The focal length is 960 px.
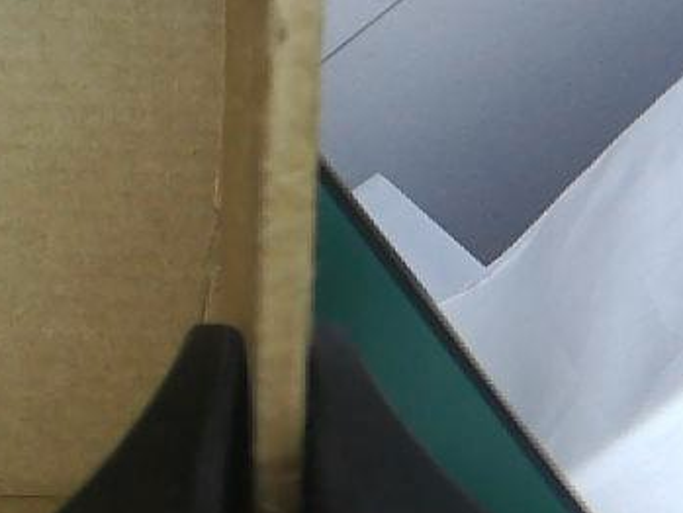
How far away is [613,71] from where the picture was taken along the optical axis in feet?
1.922

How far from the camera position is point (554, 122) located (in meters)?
0.590

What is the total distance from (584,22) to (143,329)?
1.465 ft

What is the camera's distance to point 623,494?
1.085ft

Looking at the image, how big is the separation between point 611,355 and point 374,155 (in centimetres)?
23.1

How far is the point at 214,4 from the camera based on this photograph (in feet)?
0.569

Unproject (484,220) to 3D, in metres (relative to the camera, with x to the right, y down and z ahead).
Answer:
(0.087, -0.023, 0.605)

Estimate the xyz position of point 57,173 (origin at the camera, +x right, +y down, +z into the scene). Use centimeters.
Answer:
(-5.4, -1.6, 18.0)

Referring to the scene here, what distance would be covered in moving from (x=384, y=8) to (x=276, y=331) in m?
0.465

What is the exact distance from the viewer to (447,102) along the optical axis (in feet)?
1.873

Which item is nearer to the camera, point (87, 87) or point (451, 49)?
point (87, 87)

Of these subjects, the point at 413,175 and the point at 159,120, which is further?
the point at 413,175

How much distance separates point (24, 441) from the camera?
19.1 centimetres

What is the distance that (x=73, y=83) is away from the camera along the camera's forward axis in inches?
6.91

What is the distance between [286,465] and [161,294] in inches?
3.76

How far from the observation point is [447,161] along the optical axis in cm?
58.6

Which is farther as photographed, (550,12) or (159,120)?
(550,12)

